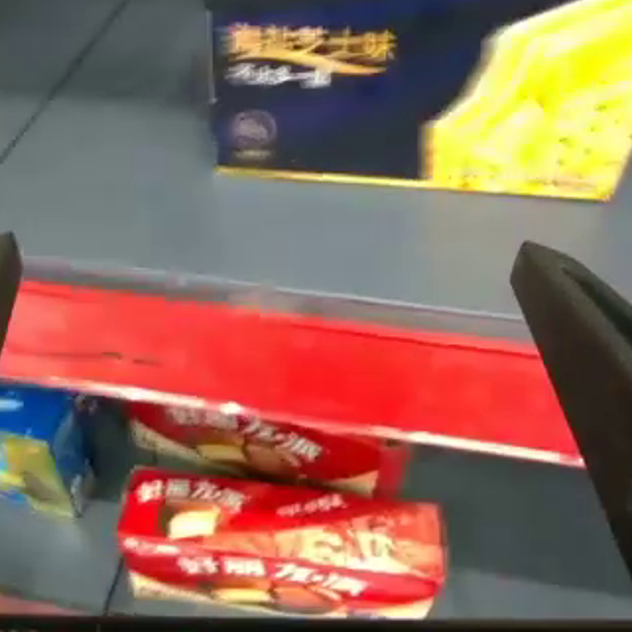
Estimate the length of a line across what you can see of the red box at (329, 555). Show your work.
Actual size ≈ 24.6 cm
Edges: (119, 529), (445, 570)
Size in pixels = √((445 − 119)² + (570 − 529)²) = 329 px
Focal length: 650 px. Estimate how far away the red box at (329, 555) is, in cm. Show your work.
Depth = focal length × actual size / size in pixels = 650 × 24.6 / 329 = 48.6 cm
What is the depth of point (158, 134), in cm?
29.4
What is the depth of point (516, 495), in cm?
59.6
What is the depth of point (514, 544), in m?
0.568
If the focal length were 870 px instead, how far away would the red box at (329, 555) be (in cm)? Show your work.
Depth = focal length × actual size / size in pixels = 870 × 24.6 / 329 = 65.1 cm
